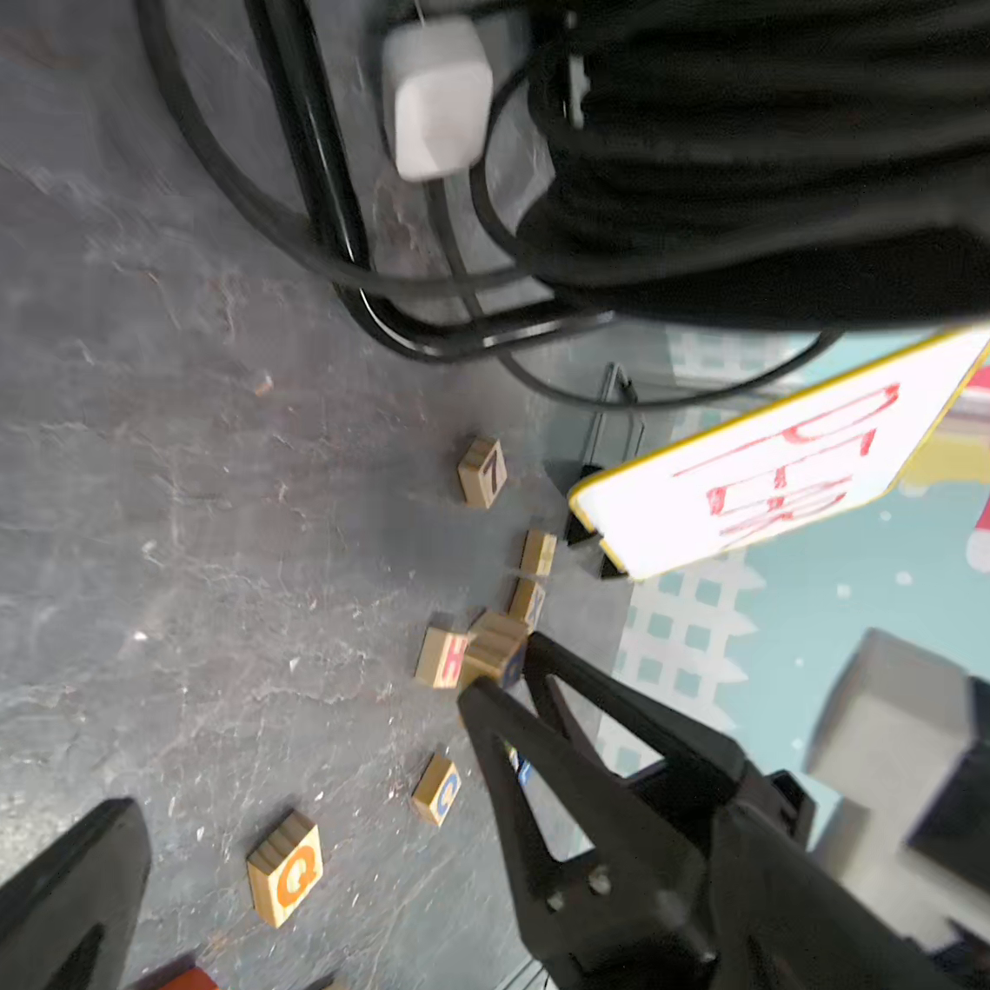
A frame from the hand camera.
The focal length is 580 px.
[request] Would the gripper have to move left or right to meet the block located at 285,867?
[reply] left
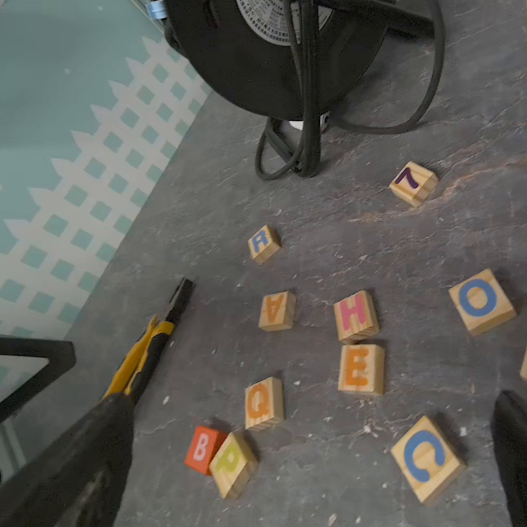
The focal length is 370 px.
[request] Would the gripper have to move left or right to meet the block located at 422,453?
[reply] right
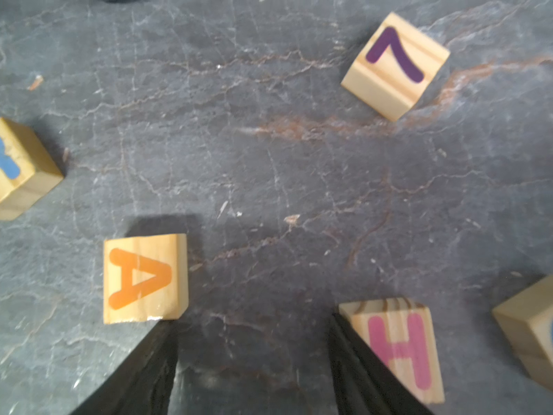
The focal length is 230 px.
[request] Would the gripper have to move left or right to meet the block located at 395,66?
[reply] right
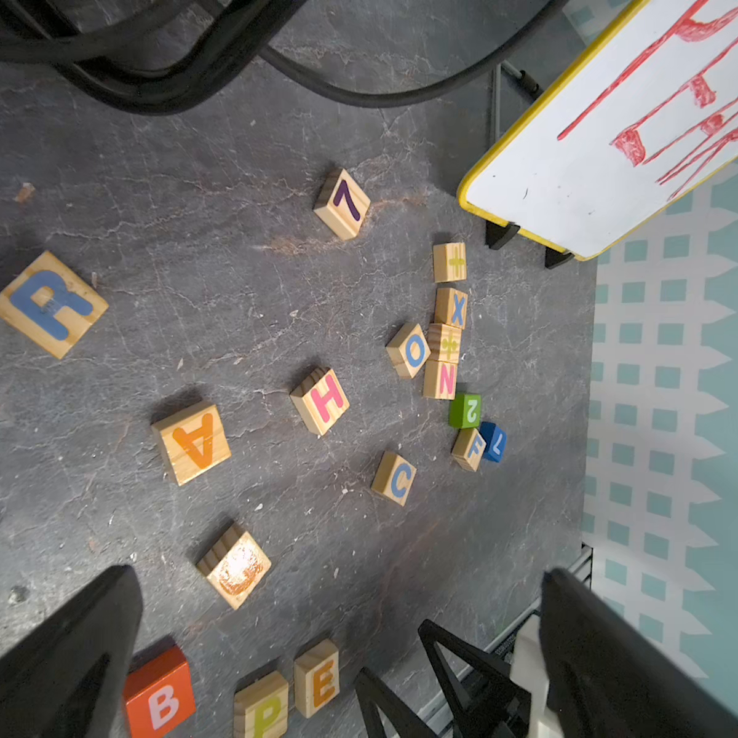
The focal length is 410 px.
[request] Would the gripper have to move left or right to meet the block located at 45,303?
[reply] left
